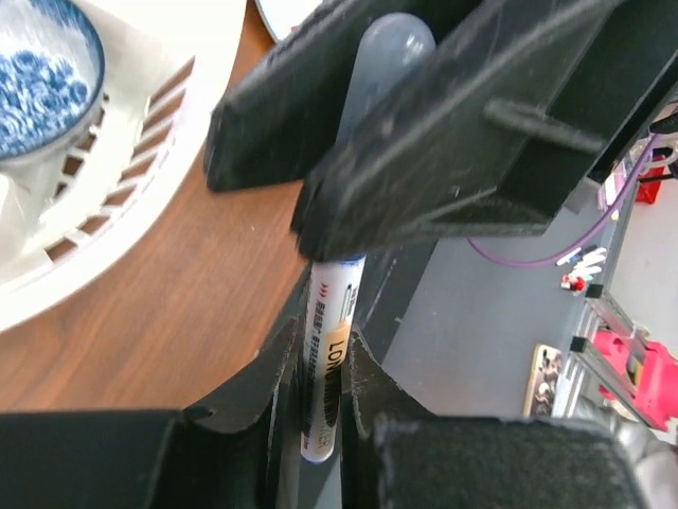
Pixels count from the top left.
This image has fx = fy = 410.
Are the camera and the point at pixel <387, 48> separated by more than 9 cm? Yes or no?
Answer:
no
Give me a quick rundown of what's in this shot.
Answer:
Black gripper fingers hold a white marker-like pen above a wood-look surface, with a white slotted rack and a blue-patterned bowl at the left and a grey surface with assorted clutter at the right.
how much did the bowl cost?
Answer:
Can't tell from the photo.
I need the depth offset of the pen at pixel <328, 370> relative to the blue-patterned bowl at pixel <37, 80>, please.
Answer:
-15.5 cm
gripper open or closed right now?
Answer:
Closed on an object.
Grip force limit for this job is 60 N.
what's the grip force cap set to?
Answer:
The grip force limit is 60 N.
